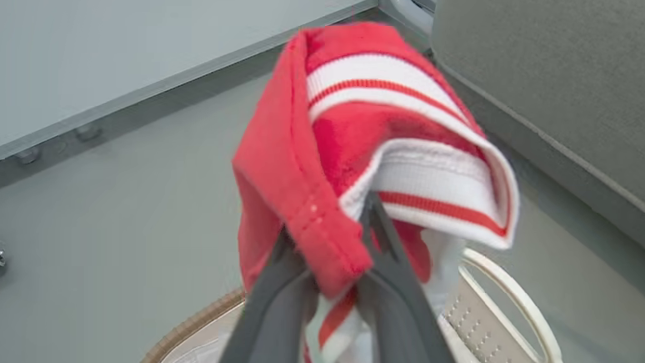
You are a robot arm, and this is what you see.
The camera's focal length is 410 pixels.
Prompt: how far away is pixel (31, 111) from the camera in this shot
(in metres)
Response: approximately 0.548 metres

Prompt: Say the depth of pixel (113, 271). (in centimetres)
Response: approximately 51.7 centimetres

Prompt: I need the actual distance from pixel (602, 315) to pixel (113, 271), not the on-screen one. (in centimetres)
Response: approximately 58.7 centimetres

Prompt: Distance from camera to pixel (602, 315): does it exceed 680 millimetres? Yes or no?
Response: no

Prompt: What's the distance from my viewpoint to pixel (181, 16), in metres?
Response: approximately 0.577 metres

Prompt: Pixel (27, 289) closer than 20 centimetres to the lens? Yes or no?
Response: no

